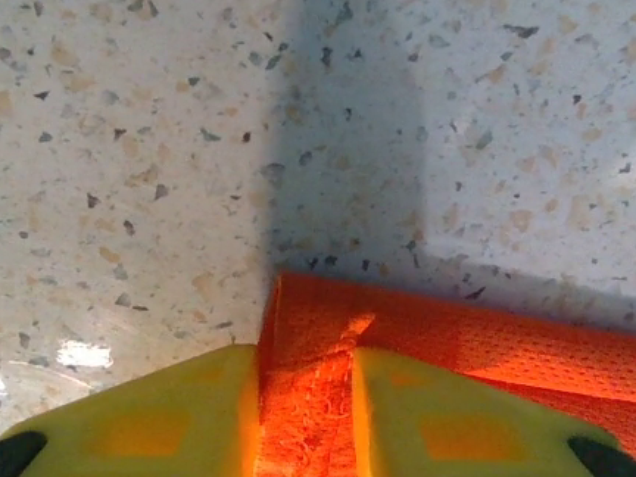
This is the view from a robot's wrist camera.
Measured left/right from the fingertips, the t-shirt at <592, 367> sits 4.8 centimetres right.
